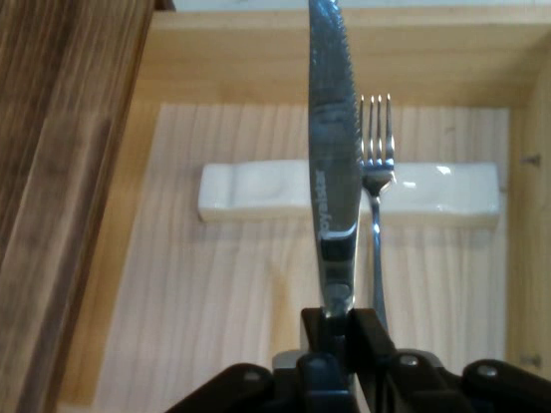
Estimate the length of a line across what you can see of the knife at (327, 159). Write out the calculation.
Real span ≈ 1.3 cm
Edges: (309, 159), (360, 159)
Apparent span = 360 − 309 = 51 px
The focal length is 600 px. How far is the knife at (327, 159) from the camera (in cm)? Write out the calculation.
Distance from the camera = focal length × real span ÷ apparent span = 600 × 1.3 ÷ 51 = 15.3 cm
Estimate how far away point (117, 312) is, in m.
0.46
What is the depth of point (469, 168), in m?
0.42
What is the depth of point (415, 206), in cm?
41.5
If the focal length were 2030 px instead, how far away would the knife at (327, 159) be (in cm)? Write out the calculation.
Distance from the camera = focal length × real span ÷ apparent span = 2030 × 1.3 ÷ 51 = 51.7 cm
